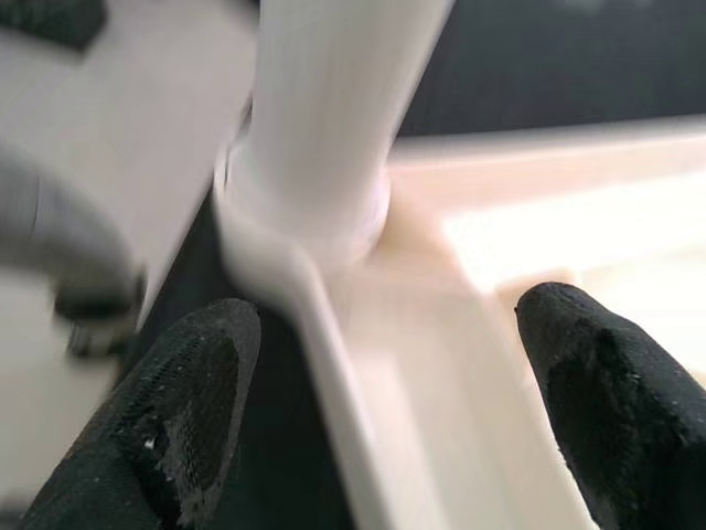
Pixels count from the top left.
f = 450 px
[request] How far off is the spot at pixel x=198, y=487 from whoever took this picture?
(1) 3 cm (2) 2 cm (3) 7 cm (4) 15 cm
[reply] (3)
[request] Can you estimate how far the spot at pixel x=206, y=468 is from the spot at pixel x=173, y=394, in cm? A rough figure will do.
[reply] 2 cm
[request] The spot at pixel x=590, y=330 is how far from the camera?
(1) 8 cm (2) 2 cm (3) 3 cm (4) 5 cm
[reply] (1)
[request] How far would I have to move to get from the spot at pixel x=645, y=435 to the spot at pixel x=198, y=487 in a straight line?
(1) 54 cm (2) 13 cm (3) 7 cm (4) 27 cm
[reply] (3)
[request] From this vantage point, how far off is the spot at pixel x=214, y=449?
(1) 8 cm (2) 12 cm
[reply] (1)
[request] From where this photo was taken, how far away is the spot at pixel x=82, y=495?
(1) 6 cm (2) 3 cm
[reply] (1)
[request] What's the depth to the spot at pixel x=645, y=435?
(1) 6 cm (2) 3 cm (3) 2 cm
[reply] (1)
